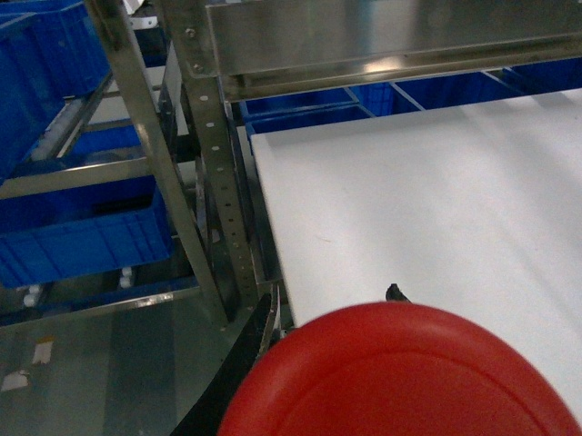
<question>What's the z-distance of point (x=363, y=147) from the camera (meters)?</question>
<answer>The camera is 0.491 m from point (x=363, y=147).</answer>
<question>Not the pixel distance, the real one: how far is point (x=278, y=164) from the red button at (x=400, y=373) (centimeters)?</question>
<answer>roughly 42.1 cm</answer>
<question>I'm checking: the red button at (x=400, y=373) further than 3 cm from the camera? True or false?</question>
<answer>True.</answer>
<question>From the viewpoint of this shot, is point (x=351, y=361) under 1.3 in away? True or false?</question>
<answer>False.</answer>
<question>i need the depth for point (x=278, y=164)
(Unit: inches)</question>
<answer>The depth is 18.4 in.</answer>
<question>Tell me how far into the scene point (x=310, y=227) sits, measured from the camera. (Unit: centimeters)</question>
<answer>40.1 cm or so.</answer>
